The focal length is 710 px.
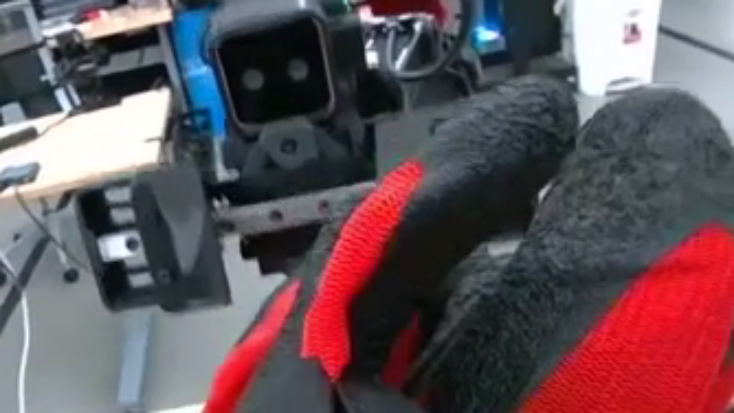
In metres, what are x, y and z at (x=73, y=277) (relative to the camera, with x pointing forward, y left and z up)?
(2.938, 1.277, -0.306)

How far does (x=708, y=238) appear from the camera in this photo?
12.2 centimetres

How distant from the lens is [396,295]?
0.118 m

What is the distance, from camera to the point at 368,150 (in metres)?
0.294

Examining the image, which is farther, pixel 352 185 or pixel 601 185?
pixel 352 185

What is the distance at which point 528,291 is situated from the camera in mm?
122

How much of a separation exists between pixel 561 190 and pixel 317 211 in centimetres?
17.1

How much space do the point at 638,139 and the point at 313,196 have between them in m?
0.173

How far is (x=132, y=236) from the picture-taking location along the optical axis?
282mm

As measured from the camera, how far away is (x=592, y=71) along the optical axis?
12.128ft

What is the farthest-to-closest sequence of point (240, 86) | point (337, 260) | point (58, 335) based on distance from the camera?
point (58, 335) → point (240, 86) → point (337, 260)

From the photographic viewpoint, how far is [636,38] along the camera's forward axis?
3648 mm

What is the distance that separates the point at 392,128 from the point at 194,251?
0.088 meters

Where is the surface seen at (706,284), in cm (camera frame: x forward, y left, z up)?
(12.0, -5.3, -1.3)

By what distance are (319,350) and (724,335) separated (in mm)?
65

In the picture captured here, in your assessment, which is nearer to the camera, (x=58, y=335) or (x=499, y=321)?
(x=499, y=321)

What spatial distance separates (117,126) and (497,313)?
2129 mm

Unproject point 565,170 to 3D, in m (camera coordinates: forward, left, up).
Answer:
(0.126, -0.033, 0.006)

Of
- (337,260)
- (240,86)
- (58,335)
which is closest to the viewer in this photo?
(337,260)

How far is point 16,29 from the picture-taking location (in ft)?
8.787

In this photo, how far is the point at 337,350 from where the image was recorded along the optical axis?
0.106 meters

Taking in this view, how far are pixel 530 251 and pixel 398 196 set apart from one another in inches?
0.97
